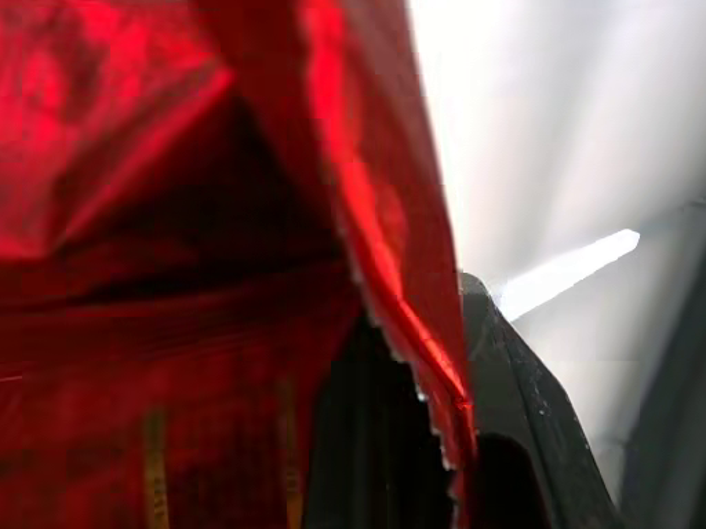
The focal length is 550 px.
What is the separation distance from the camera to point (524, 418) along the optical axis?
6.5 centimetres

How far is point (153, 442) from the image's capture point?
0.112 metres

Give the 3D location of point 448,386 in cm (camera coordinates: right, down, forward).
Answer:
(1.2, 1.5, 6.6)

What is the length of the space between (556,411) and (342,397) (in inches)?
1.06

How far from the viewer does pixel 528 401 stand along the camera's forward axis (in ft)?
0.218

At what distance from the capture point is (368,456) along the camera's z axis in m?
0.062

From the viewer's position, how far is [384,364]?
0.070 meters

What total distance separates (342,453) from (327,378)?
0.44 inches

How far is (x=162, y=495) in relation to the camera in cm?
11.2

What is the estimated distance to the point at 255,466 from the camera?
4.31 inches

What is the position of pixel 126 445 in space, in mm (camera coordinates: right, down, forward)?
(-46, 37, 112)

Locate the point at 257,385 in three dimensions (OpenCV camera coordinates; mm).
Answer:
(-19, 24, 111)

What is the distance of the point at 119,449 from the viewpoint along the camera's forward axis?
0.112 metres

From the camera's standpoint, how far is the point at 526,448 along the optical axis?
0.202ft
